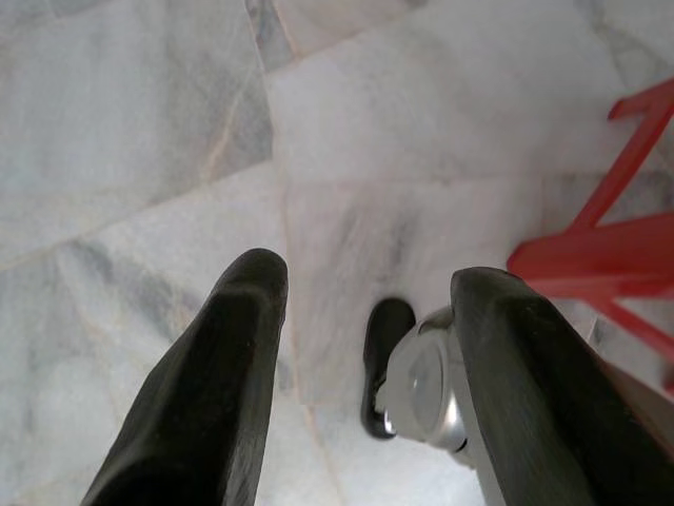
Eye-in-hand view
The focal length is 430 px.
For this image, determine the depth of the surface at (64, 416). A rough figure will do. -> 62 centimetres
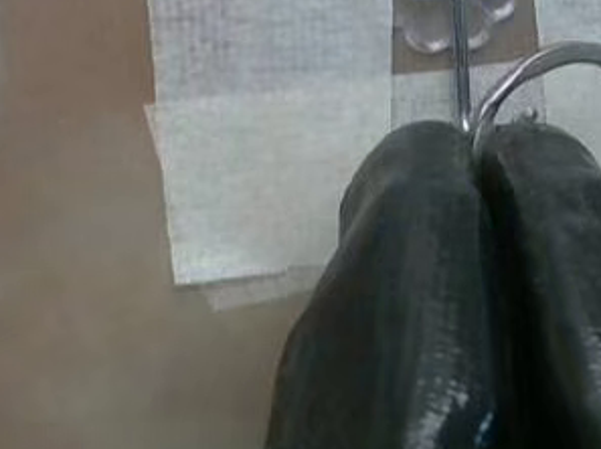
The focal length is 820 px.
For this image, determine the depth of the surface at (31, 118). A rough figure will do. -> 10 centimetres
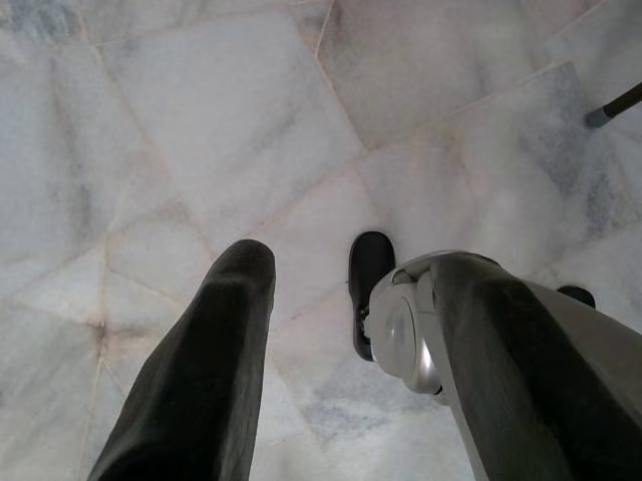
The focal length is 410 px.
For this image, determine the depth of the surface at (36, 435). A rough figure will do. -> 65 centimetres
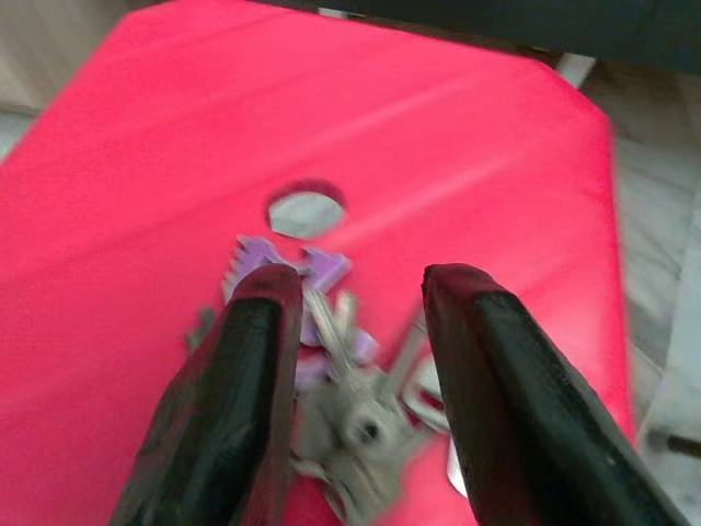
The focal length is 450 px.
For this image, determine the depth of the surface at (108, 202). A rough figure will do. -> 17 centimetres
